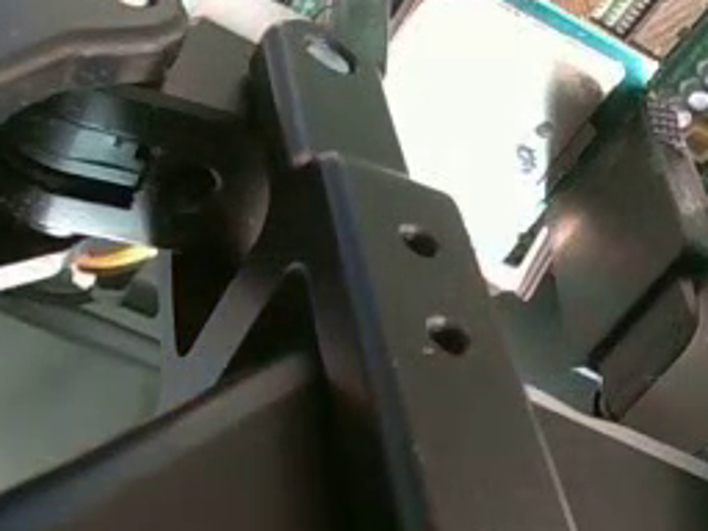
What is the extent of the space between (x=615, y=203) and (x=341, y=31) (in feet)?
0.160

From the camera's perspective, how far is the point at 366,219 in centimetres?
9.3

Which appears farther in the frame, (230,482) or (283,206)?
(283,206)

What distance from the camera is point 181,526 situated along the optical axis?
71 mm

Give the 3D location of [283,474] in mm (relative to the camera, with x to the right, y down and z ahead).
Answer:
(-5, 15, 78)

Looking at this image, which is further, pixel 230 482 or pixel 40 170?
pixel 40 170

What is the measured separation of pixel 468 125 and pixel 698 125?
173mm

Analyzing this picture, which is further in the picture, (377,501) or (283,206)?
(283,206)

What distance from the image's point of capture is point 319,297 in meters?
0.091

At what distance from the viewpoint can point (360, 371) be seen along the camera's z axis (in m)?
0.081

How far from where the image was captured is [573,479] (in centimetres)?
9.0

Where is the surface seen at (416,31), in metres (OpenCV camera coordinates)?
(0.009, -0.032, 0.154)

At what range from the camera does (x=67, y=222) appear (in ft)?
0.383

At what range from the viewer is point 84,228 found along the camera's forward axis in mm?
118

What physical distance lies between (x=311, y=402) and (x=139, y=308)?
307 millimetres

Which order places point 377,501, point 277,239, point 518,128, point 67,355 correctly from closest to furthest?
point 377,501, point 277,239, point 518,128, point 67,355

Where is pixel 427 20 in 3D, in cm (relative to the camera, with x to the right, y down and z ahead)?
(1.0, -3.4, 15.5)

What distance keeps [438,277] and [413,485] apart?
23mm

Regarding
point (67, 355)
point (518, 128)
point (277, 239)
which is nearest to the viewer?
point (277, 239)

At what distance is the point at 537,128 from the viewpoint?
164 millimetres

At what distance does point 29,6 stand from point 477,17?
7.1 cm

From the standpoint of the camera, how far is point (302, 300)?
96mm
